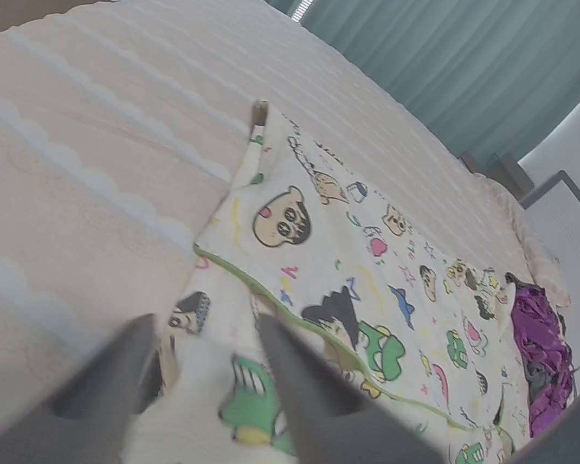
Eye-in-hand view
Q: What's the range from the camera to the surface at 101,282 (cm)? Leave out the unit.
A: 12
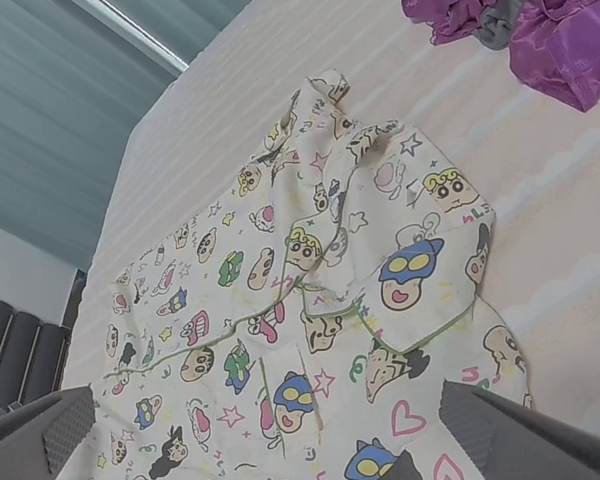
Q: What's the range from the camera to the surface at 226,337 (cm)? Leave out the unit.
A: 39
